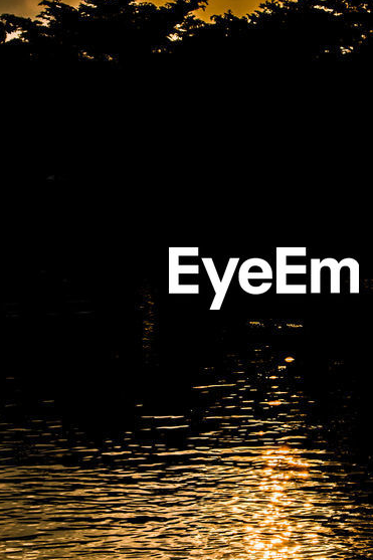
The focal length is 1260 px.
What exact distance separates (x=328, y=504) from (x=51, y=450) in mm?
2868

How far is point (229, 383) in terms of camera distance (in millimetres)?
14065

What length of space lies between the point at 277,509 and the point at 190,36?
173 feet

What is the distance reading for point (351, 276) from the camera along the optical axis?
29997 millimetres

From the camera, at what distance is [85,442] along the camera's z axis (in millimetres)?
10668

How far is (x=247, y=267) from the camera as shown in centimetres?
3386

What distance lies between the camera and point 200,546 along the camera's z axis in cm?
728

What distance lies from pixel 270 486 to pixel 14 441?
2.78 metres

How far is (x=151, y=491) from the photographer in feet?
28.9

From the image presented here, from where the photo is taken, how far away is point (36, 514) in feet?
26.7

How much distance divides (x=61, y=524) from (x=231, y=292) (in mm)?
19771

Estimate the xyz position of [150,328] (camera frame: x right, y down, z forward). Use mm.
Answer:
(-556, 747, 19606)

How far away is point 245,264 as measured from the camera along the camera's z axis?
34.7m

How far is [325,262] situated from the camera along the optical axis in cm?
3454

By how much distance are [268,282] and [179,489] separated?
21.7m

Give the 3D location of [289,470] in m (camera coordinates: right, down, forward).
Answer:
(0.77, 1.43, 9.47)

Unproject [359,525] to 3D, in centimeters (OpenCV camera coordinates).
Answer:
(106, 150, 771)
